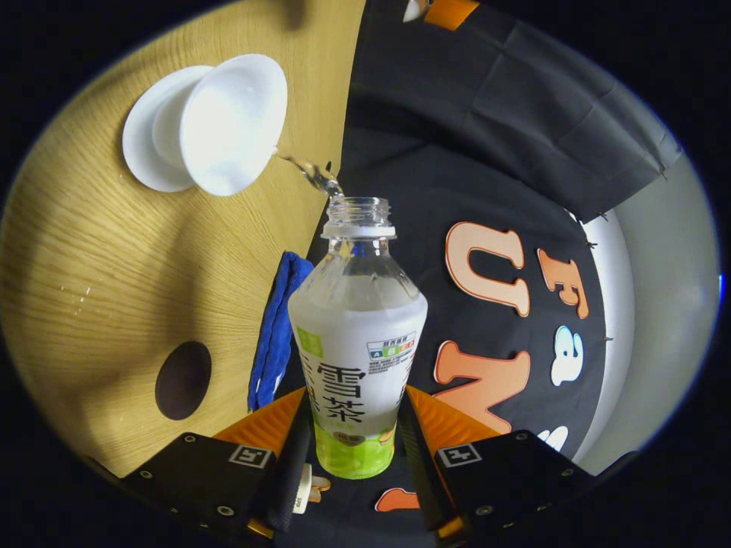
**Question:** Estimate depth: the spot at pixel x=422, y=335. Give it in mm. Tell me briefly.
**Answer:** The spot at pixel x=422, y=335 has a depth from the camera of 549 millimeters.

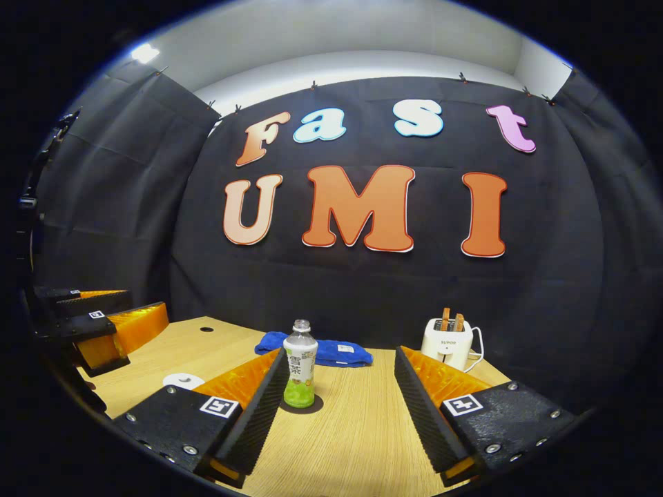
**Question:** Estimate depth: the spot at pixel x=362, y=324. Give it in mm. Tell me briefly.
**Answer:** The spot at pixel x=362, y=324 has a depth from the camera of 649 millimeters.

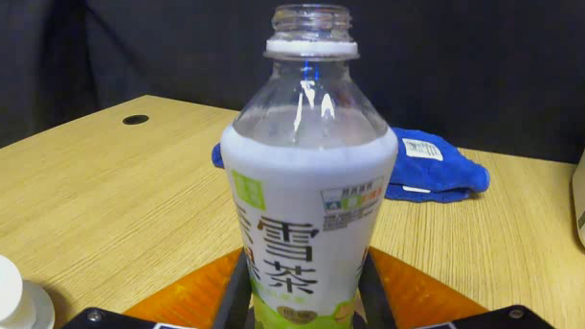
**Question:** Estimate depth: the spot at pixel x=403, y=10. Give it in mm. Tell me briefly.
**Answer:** The spot at pixel x=403, y=10 has a depth from the camera of 329 millimeters.

